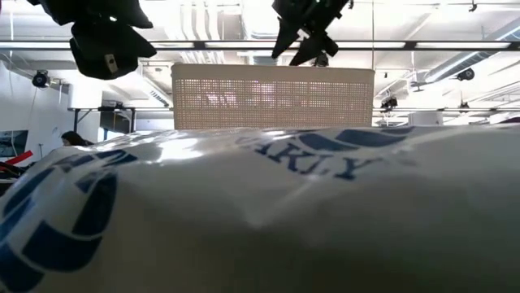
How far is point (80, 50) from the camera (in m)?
0.28
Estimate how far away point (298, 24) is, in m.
0.48
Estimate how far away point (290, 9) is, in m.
0.46
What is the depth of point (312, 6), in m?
0.51
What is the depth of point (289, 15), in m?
0.46
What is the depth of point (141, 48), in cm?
24.3
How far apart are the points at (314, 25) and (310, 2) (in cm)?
6.3
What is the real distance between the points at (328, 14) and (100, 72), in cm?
40.6
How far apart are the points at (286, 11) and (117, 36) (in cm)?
30.8
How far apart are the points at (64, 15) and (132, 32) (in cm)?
6.7
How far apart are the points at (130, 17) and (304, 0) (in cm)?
40.5
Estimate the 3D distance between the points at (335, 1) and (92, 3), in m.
0.42
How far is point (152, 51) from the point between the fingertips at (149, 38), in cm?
1.3
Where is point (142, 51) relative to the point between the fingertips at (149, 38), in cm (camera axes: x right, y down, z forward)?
-0.9, 0.9, 0.7
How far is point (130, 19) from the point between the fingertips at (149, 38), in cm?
2.0
